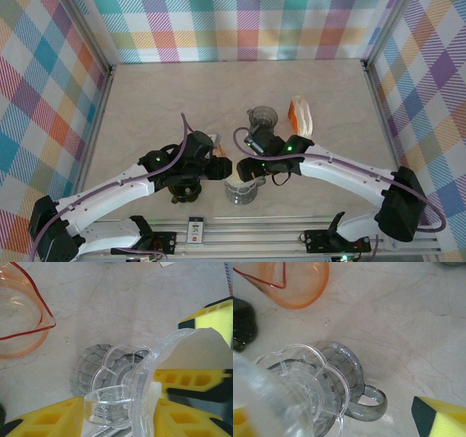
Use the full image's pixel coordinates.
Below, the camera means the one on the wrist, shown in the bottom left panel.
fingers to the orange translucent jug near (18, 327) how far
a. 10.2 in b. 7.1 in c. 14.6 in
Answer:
b
